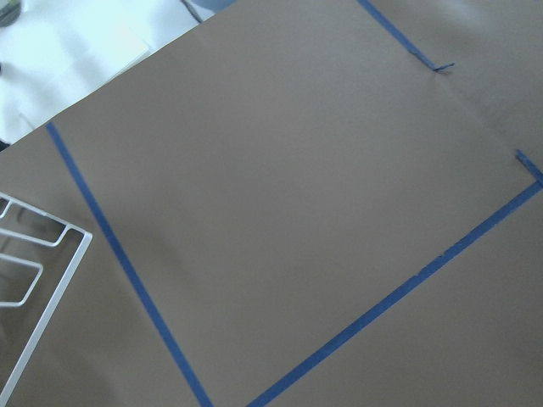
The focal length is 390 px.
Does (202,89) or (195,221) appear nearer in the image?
(195,221)

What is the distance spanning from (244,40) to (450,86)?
0.801 ft

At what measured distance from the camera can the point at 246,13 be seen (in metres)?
0.488

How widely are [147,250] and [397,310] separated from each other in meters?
0.258

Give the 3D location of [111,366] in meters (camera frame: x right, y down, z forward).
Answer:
(-0.156, 0.157, 0.383)

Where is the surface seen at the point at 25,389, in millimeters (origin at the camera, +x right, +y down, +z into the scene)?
(-240, 180, 383)

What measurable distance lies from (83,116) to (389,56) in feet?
1.196

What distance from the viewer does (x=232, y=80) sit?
0.463m

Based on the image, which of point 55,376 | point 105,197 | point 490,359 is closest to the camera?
point 490,359

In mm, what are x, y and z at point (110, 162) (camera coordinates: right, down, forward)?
(-182, -49, 446)

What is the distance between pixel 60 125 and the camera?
466mm

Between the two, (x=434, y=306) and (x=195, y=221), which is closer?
(x=434, y=306)

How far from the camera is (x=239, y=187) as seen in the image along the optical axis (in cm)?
42.5

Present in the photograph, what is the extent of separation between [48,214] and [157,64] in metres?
0.215

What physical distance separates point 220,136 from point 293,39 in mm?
150

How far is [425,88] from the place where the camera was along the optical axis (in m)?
0.438

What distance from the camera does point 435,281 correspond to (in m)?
0.380

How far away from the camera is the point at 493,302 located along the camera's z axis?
0.370 meters

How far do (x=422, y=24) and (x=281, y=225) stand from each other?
0.293 m

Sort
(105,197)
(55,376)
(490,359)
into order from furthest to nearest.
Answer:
(105,197)
(55,376)
(490,359)

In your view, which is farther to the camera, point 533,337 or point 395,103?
point 395,103

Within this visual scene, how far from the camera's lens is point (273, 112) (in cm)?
44.6

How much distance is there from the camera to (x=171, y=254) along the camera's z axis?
41.0 centimetres
